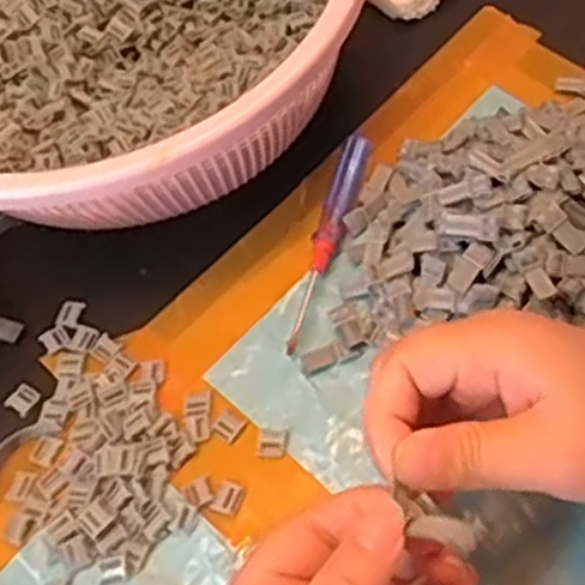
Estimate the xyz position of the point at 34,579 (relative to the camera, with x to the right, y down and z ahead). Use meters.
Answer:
(-0.102, 0.114, 0.403)

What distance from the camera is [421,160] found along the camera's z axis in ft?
1.46

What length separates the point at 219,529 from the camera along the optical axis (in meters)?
0.40

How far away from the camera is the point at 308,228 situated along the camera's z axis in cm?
44.5

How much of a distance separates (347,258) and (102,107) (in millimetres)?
149

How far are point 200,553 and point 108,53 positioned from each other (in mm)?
266

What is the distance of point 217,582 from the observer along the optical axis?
388mm

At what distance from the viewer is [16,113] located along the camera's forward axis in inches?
17.80

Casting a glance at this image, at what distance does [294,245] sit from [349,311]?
0.05m

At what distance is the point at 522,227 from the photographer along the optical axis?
1.262 ft

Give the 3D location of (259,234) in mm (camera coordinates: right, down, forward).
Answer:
(-16, -32, 453)

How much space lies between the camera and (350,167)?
17.73 inches

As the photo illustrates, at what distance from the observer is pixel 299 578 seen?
308 millimetres

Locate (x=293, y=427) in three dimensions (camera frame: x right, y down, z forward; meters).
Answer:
(0.003, 0.059, 0.410)

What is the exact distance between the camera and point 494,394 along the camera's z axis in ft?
0.98

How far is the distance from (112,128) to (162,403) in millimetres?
137
